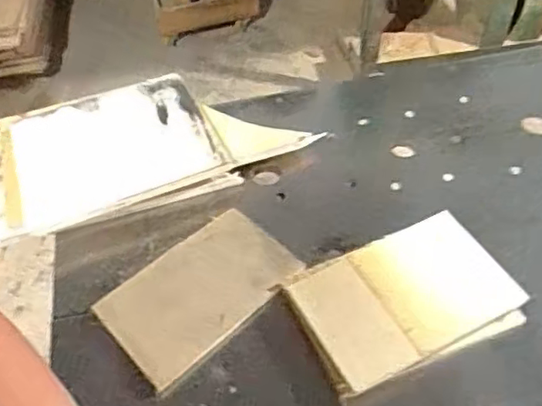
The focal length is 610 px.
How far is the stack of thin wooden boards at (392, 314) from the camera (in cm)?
60.3
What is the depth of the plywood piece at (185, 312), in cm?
64.6
